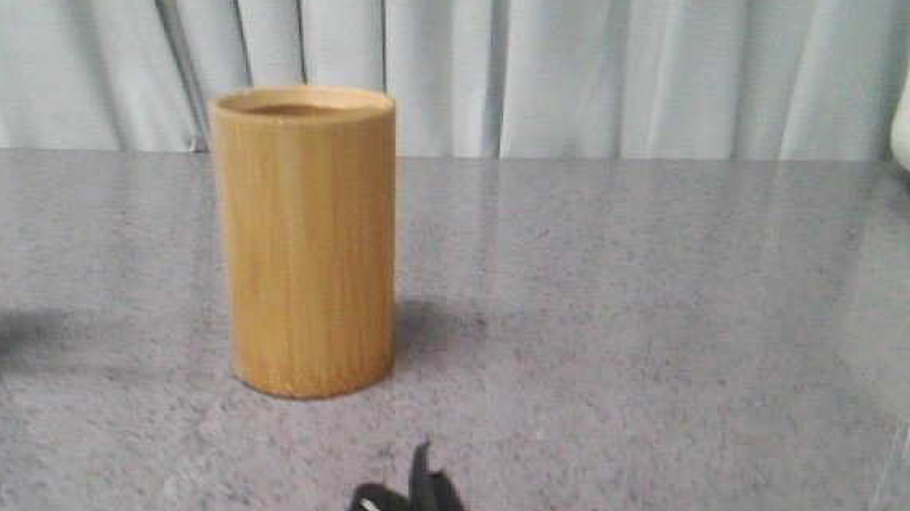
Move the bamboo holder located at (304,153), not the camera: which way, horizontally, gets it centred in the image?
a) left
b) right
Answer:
b) right
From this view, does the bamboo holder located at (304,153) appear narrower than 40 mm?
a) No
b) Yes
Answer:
a) No
